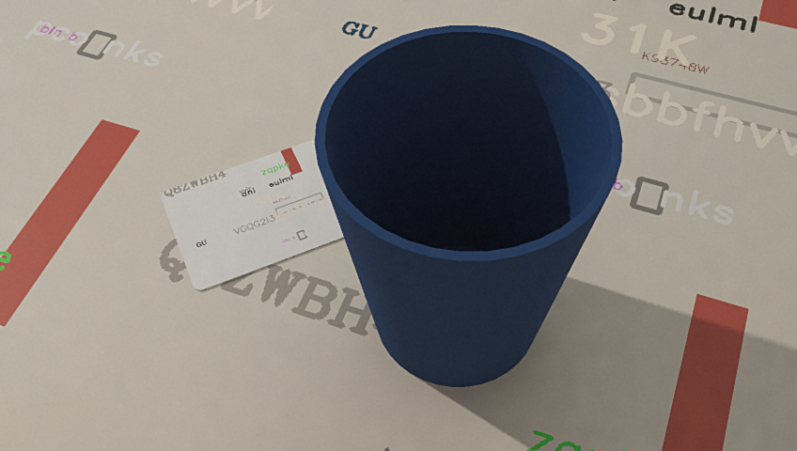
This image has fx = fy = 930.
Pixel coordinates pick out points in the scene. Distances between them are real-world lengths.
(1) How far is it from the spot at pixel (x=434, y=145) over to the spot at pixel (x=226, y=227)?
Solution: ~10.4 cm
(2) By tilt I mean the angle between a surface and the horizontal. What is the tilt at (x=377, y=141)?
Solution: ~83°
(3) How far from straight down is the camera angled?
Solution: ~35°
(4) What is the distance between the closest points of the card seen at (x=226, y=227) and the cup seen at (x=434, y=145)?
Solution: ~2.0 cm
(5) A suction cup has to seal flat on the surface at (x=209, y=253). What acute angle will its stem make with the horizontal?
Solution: ~90°
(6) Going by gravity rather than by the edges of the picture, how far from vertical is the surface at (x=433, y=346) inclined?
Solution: ~7°
